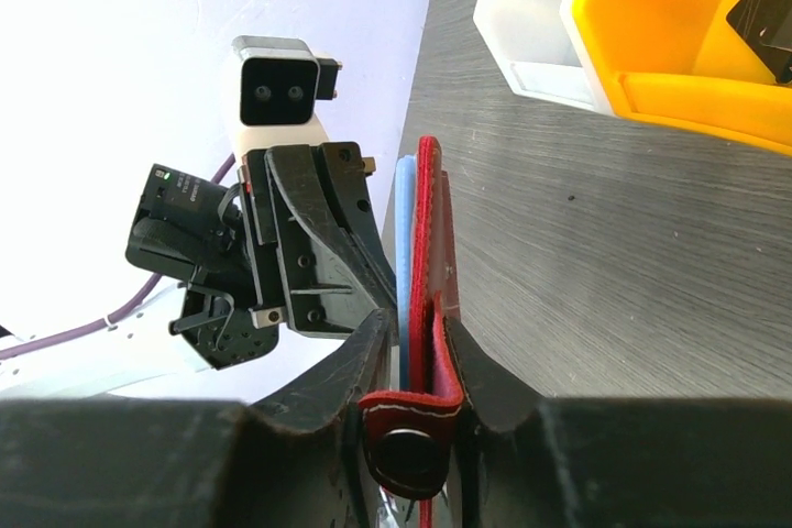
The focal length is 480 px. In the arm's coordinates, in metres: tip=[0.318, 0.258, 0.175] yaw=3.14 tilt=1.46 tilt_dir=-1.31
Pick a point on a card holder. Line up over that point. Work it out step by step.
Card holder: at (429, 220)
Going straight down, the gripper lands at: (751, 360)
Offset right in the picture ≈ 0.029 m, ignoring height (the point only appears left of the landing spot because of the viewpoint)
Offset up in the picture ≈ 0.019 m
Picture right, in the arm's axes = (cos(yaw), sin(yaw)) = (cos(3.14), sin(3.14)) = (-1.000, 0.002)
Picture up, in the arm's axes = (-sin(yaw), cos(yaw)) = (-0.002, -1.000)
Move = offset right * picture right + offset up * picture up = 0.029 * (-1.000, 0.002) + 0.019 * (-0.002, -1.000) = (-0.029, -0.019) m
New position = tip + move = (0.318, 0.258) + (-0.029, -0.019) = (0.289, 0.239) m
Distance to move = sqrt((-0.029)^2 + (-0.019)^2) = 0.035 m
Lined up already (within 0.02 m)? 0.035 >= 0.02, so no
